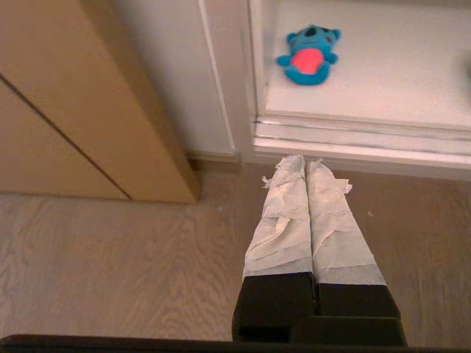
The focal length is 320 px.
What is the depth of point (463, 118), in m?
0.756
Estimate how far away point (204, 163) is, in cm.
75.9
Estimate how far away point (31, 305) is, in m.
0.651
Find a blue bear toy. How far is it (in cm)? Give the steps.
Location: (311, 58)
Edge pixels: (302, 84), (313, 25)
Apparent size = sqrt((313 - 302)^2 + (84 - 25)^2) = 60 px
Physical size: about 15.2 cm
Distance from the camera = focal length * physical size / apparent size = 320 * 15.2 / 60 = 81.1 cm
